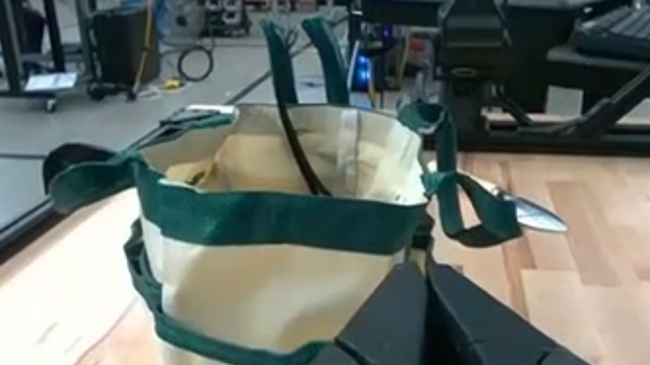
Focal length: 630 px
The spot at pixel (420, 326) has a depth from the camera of 0.080 meters.
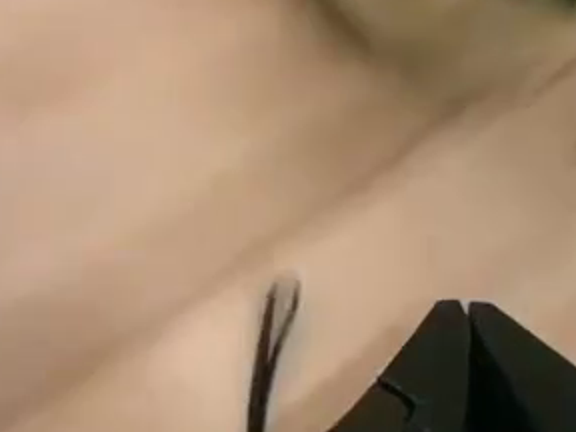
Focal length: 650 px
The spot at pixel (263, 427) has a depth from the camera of 0.227 meters.
